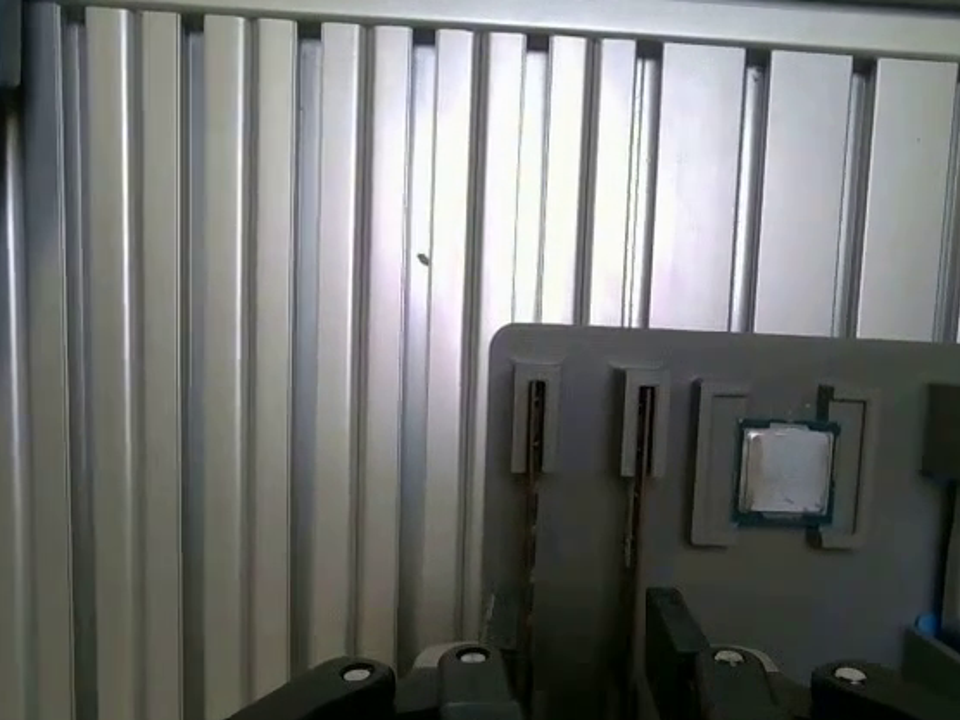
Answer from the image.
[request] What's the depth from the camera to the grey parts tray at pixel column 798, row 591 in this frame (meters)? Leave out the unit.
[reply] 0.251
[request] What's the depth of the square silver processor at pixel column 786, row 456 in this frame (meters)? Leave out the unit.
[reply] 0.235
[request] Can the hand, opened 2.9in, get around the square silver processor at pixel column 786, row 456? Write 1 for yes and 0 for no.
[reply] 1
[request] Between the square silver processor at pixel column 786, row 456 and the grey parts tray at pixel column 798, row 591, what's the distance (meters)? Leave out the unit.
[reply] 0.054
